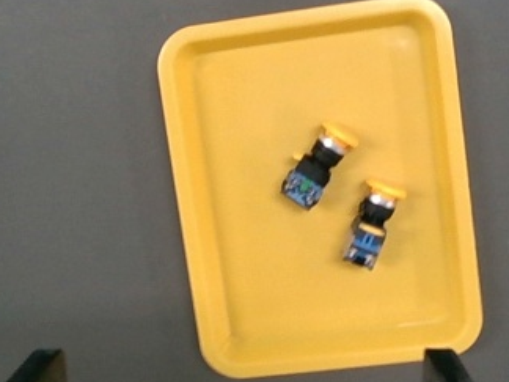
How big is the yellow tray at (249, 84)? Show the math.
True span ≈ 32.8 cm
Edges: (300, 12), (344, 366)
Span in pixels = √((344 - 300)² + (366 - 12)²) = 357 px
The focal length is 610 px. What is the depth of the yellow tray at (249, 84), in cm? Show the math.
Distance = focal length · true span / span in pixels = 610 · 32.8 / 357 = 56.0 cm
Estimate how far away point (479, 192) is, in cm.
57.3
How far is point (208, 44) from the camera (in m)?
0.564
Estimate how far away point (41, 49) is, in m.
0.591
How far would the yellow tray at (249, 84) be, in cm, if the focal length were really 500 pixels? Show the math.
Distance = focal length · true span / span in pixels = 500 · 32.8 / 357 = 45.9 cm
